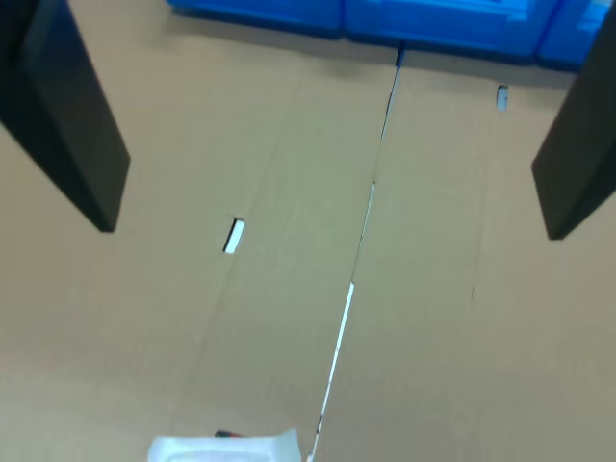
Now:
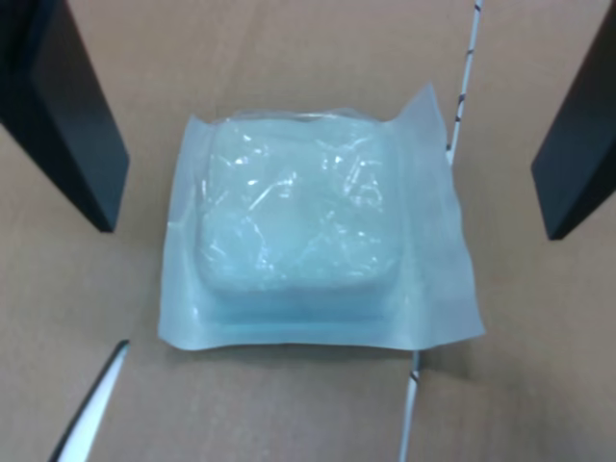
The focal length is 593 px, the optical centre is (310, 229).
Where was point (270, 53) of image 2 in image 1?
[208, 381]
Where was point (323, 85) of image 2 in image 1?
[239, 407]
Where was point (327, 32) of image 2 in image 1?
[245, 366]
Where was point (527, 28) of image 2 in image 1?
[364, 370]
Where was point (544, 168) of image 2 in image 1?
on the gripper
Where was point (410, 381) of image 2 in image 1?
out of view
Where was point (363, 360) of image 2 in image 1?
out of view
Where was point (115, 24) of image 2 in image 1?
[110, 353]
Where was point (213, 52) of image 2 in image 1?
[172, 378]
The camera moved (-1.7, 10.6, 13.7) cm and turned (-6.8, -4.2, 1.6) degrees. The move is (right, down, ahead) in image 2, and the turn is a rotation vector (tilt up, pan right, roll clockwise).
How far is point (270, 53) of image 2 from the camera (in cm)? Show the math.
Match in image 1: (208, 381)
Lens distortion: small
With the camera's turn undone = (208, 381) rotated by (6.8, 4.2, -1.6) degrees = (257, 309)
Shift in y = 309 - 53 = 256 px
Pixels from centre = 309 - 229 = 80 px
Depth = (focal length * move down - pixels from centre * move ahead) / shift = (593 * 10.6 - 80 * 13.7) / 256 = (6285.8 - 1096) / 256 = 5189.8 / 256 = 20.3 cm
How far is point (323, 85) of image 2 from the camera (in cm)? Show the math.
Match in image 1: (239, 407)
Lens distortion: small
With the camera's turn undone = (239, 407) rotated by (6.8, 4.2, -1.6) degrees = (288, 333)
Shift in y = 333 - 85 = 248 px
Pixels from centre = 333 - 229 = 104 px
Depth = (focal length * move down - pixels from centre * move ahead) / shift = (593 * 10.6 - 104 * 13.7) / 248 = (6285.8 - 1424.8) / 248 = 4861 / 248 = 19.6 cm
